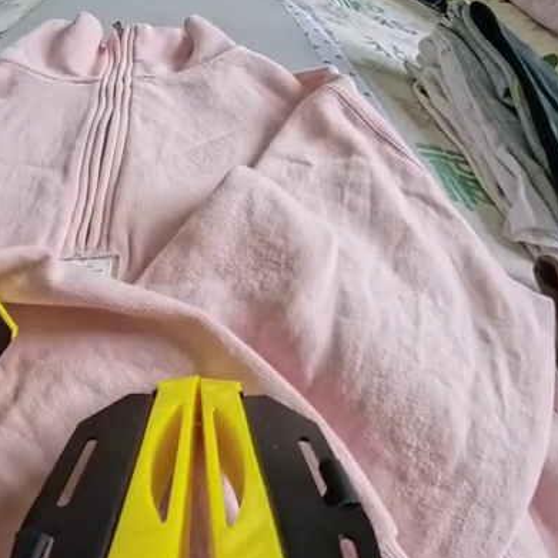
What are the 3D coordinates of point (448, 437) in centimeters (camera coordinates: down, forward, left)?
(8.0, 20.1, -9.5)

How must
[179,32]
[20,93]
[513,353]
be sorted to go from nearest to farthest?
[513,353], [20,93], [179,32]

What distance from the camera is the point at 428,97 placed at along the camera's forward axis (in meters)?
0.607

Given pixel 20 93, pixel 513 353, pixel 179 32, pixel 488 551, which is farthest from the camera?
pixel 179 32

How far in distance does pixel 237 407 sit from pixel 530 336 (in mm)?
257

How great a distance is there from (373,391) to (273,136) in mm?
265

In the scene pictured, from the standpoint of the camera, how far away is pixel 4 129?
1.073 feet

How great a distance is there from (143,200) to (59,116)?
0.536ft

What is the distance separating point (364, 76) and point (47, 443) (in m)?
0.643

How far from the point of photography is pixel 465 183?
1.566 feet

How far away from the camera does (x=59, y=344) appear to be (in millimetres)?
189

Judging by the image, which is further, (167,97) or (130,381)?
(167,97)

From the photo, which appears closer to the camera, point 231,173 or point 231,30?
point 231,173

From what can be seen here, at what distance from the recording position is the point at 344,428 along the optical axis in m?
0.199

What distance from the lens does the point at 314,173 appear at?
346 mm

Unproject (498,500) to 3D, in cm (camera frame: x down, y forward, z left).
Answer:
(10.8, 18.1, -12.4)

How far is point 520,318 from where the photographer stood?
280mm

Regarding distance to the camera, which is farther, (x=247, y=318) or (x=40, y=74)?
(x=40, y=74)

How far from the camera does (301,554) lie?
6.1cm

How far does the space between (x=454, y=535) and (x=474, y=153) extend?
48.5cm

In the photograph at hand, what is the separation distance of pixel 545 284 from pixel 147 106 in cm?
42.6

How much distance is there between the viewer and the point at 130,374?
188mm

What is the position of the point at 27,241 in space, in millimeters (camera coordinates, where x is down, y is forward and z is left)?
(-33, 241, 166)
